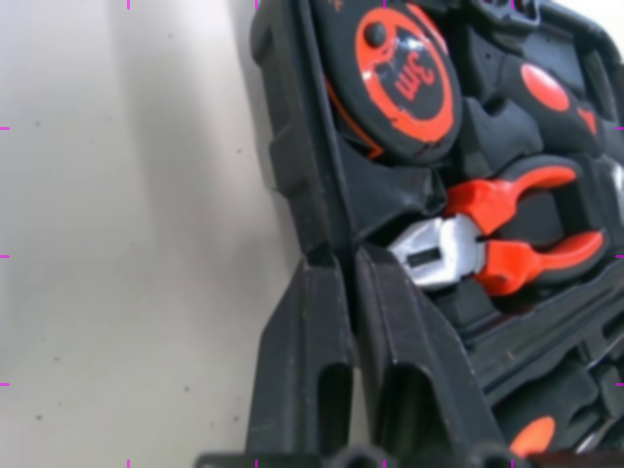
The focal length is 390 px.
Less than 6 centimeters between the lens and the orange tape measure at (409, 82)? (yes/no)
no
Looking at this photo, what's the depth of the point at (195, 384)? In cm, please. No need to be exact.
approximately 10 centimeters
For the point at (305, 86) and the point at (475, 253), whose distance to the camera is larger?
the point at (475, 253)
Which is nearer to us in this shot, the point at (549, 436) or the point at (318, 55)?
the point at (318, 55)
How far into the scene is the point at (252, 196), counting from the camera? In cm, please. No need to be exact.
approximately 12 centimeters
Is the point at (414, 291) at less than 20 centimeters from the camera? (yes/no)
yes
